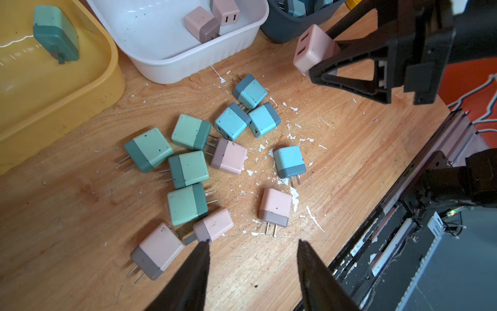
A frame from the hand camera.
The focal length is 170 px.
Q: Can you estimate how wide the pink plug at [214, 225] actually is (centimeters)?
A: 2.7 centimeters wide.
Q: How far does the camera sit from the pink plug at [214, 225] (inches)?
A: It's 8.4 inches away.
